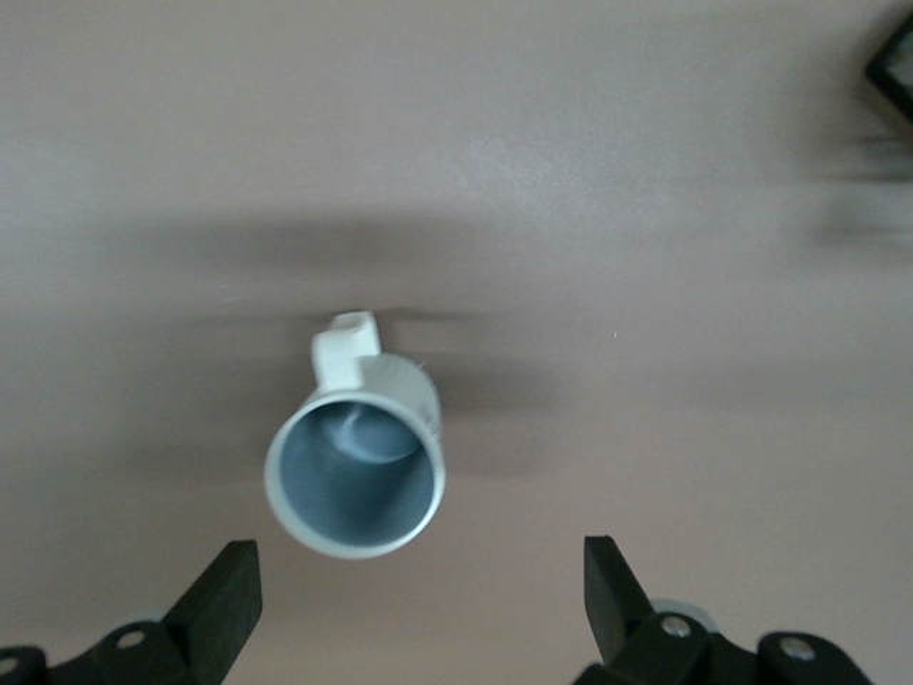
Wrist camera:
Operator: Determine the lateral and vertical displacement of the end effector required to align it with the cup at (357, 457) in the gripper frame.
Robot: left by 5.3 cm, down by 3.3 cm
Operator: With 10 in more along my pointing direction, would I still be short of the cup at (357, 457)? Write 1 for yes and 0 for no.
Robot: 0
